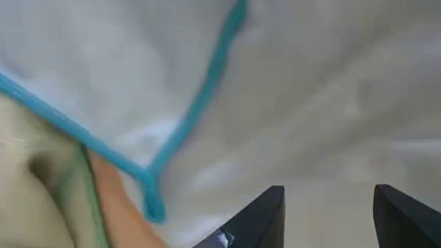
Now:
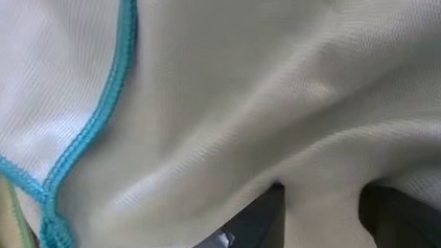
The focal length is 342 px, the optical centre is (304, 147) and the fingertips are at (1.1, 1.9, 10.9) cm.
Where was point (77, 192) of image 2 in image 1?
[169, 176]
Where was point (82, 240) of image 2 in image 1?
[173, 211]
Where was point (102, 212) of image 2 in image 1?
[187, 191]
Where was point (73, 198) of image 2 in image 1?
[167, 180]
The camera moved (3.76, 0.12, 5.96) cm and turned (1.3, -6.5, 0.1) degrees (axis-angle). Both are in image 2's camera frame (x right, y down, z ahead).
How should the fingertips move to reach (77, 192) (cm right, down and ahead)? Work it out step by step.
Match in image 1: (169, 176)
Lens distortion: small
With the camera's turn undone = (169, 176) rotated by (-1.3, 6.5, -0.1) degrees = (212, 183)
Shift in x = 212 - 77 = 135 px
Pixels from centre = 212 - 304 = -92 px
Depth = (focal length * move right - pixels from centre * move ahead) / shift = (342 * 3.76 - (-92) * 5.96) / 135 = (1285.92 - (-548.32)) / 135 = 1834.24 / 135 = 13.6 cm
Right of the camera = (x - centre x) * depth / focal length = (77 - 304) * 13.6 / 342 = -9.0 cm
Down from the camera = (y - centre y) * depth / focal length = (192 - 147) * 13.6 / 342 = 1.8 cm
Offset = (right, down, depth) - fingertips = (-9.0, 1.8, 13.6) - (1.1, 1.9, 10.9) = (-10.1, -0.1, 2.7) cm
Would the fingertips close on that exact spot? no
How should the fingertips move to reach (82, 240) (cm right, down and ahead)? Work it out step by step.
Match in image 1: (173, 211)
Lens distortion: small
With the camera's turn undone = (173, 211) rotated by (-1.3, 6.5, -0.1) degrees = (215, 217)
Shift in x = 215 - 82 = 133 px
Pixels from centre = 215 - 304 = -89 px
Depth = (focal length * move right - pixels from centre * move ahead) / shift = (342 * 3.76 - (-89) * 5.96) / 133 = (1285.92 - (-530.44)) / 133 = 1816.36 / 133 = 13.7 cm
Right of the camera ≈ -9.1 cm
Down from the camera ≈ 3.8 cm
Offset = (right, down, depth) - fingertips = (-9.1, 3.8, 13.7) - (1.1, 1.9, 10.9) = (-10.2, 1.9, 2.8) cm
Would the fingertips close on that exact spot? no
